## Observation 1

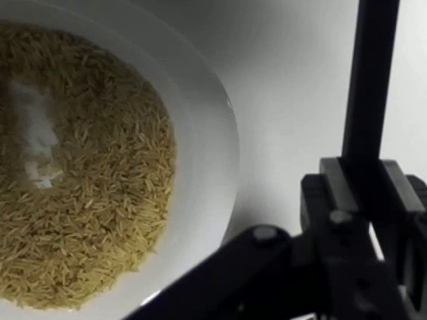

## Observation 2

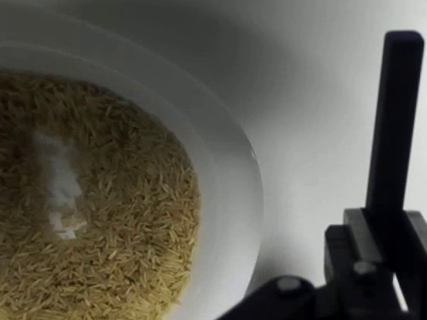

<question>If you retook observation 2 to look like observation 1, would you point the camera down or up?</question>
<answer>Down</answer>
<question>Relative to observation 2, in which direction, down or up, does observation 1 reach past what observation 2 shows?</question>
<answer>Down</answer>
